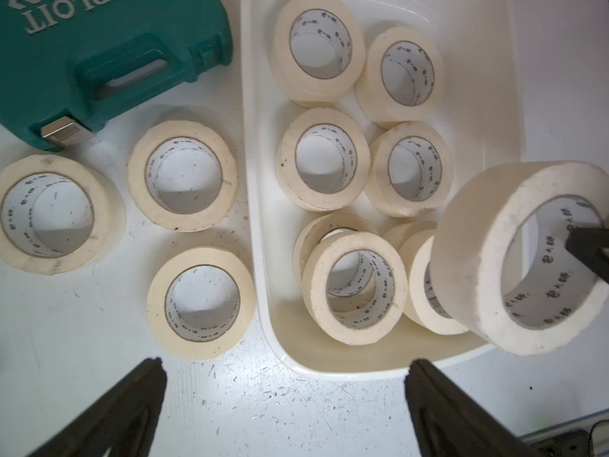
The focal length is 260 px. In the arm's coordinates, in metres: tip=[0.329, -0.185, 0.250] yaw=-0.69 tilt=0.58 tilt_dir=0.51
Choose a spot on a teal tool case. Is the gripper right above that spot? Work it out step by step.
Teal tool case: at (81, 47)
Where the gripper would land: (246, 286)
Gap right in the picture ≈ -0.161 m
Gap up in the picture ≈ 0.224 m
Picture right, in the arm's axes = (cos(yaw), sin(yaw)) = (cos(-0.69), sin(-0.69)) = (0.771, -0.637)
Picture up, in the arm's axes = (-sin(yaw), cos(yaw)) = (0.637, 0.771)
Move = gap right × picture right + gap up × picture up = -0.161 × (0.771, -0.637) + 0.224 × (0.637, 0.771) = (0.019, 0.275) m
Goal = tip + move = (0.329, -0.185) + (0.019, 0.275) = (0.348, 0.090) m
Distance to move = √(0.019² + 0.275²) = 0.276 m
Lined up (within 0.02 m)? 0.276 ≥ 0.02, so no
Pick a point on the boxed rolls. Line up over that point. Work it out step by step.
Boxed rolls: at (285, 158)
Where the gripper would land: (246, 286)
Gap right in the picture ≈ 0.043 m
Gap up in the picture ≈ 0.138 m
Picture right, in the arm's axes = (cos(yaw), sin(yaw)) = (cos(-0.69), sin(-0.69)) = (0.771, -0.637)
Picture up, in the arm's axes = (-sin(yaw), cos(yaw)) = (0.637, 0.771)
Move = gap right × picture right + gap up × picture up = 0.043 × (0.771, -0.637) + 0.138 × (0.637, 0.771) = (0.121, 0.079) m
Goal = tip + move = (0.329, -0.185) + (0.121, 0.079) = (0.450, -0.106) m
Distance to move = √(0.121² + 0.079²) = 0.145 m
Lined up to begin with (within 0.02 m)? 0.145 ≥ 0.02, so no
